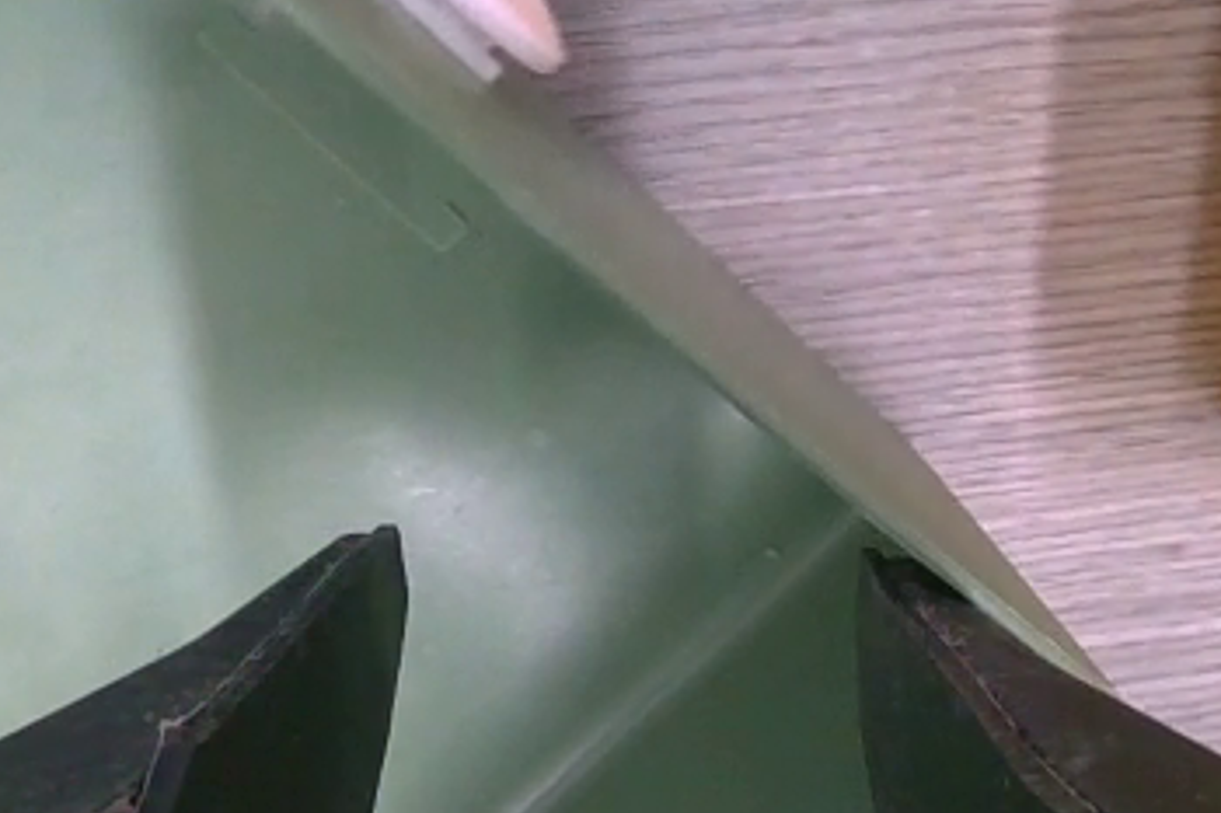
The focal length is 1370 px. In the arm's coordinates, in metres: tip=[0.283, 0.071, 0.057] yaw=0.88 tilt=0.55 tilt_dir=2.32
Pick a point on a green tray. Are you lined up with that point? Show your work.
Green tray: at (26, 249)
Spot straight below the gripper: (601, 454)
Offset right in the image ≈ -0.072 m
Offset up in the image ≈ 0.030 m
Image right, in the arm's axes = (cos(yaw), sin(yaw)) = (cos(0.88), sin(0.88)) = (0.637, 0.771)
Image up, in the arm's axes = (-sin(yaw), cos(yaw)) = (-0.771, 0.637)
Move = offset right · image right + offset up · image up = -0.072 · (0.637, 0.771) + 0.030 · (-0.771, 0.637) = (-0.069, -0.036) m
Goal = tip + move = (0.283, 0.071) + (-0.069, -0.036) = (0.214, 0.035) m
Length of the move = √((-0.069)² + (-0.036)²) = 0.078 m
Lined up (within 0.02 m)? 0.078 ≥ 0.02, so no
